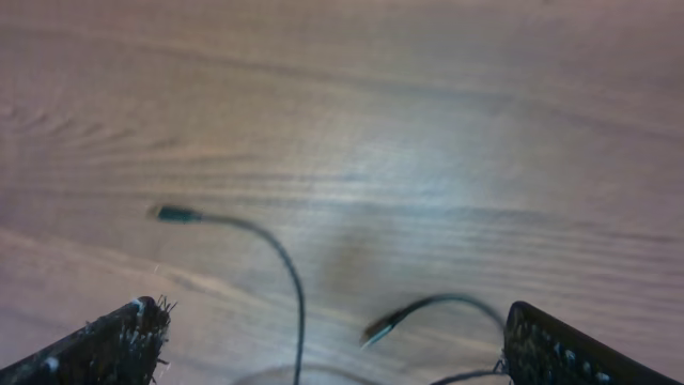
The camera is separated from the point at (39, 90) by 358 mm.
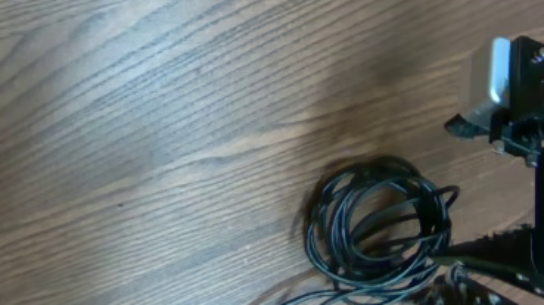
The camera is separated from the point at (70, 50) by 318 mm.
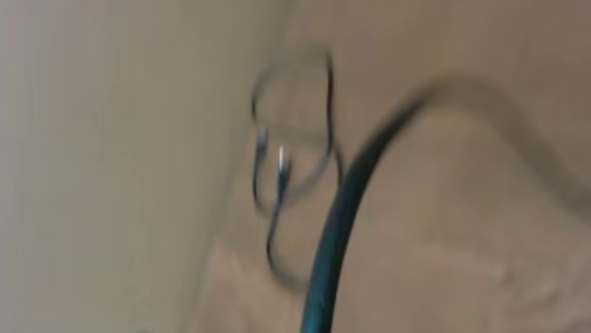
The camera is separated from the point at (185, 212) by 748 mm.
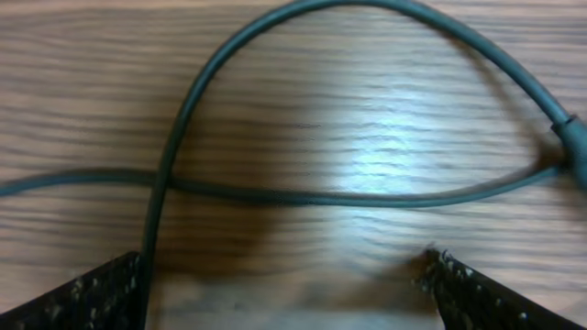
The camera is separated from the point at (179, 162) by 102 mm.
